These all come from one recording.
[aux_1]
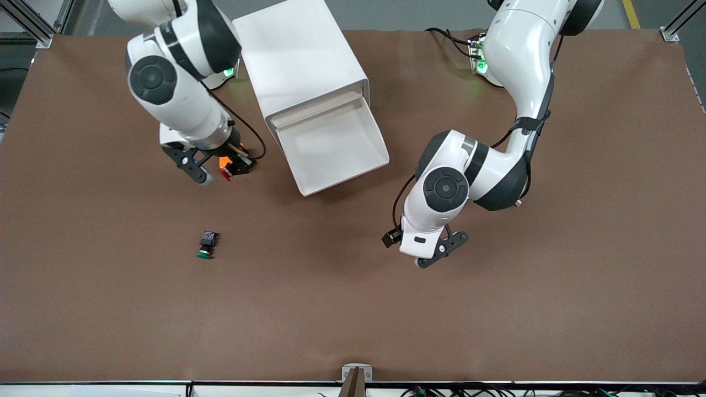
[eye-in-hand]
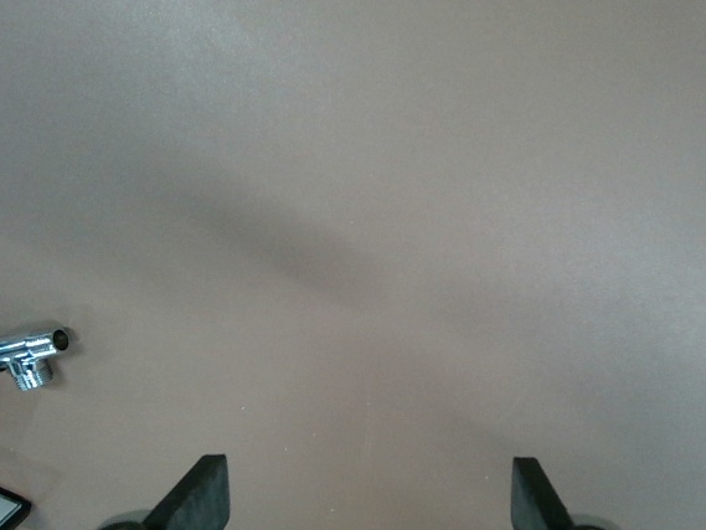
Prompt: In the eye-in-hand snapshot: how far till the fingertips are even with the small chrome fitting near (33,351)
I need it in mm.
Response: 145 mm

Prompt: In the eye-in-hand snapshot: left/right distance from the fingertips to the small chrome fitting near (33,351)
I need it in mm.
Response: Left 227 mm

